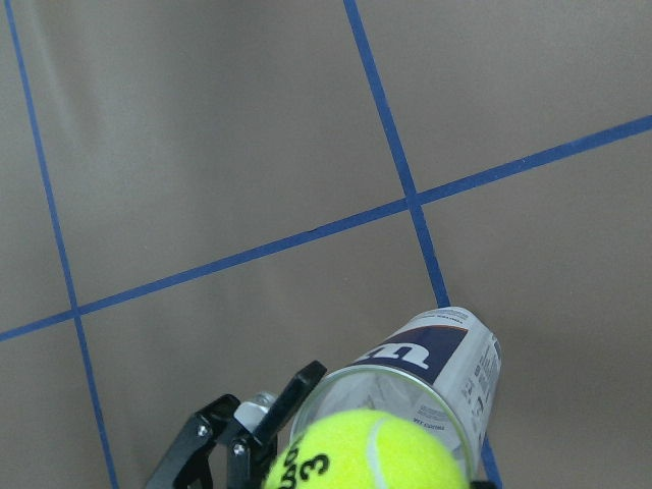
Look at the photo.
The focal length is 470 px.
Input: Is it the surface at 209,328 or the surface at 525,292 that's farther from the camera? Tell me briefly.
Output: Probably the surface at 209,328.
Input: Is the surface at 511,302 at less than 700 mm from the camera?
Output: yes
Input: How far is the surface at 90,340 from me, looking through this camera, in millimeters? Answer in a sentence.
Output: It's roughly 525 mm from the lens.
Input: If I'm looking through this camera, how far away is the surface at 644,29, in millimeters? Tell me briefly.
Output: 328 mm.
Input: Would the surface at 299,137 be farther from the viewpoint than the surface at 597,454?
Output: yes
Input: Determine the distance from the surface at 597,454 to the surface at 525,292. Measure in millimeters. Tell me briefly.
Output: ~127 mm
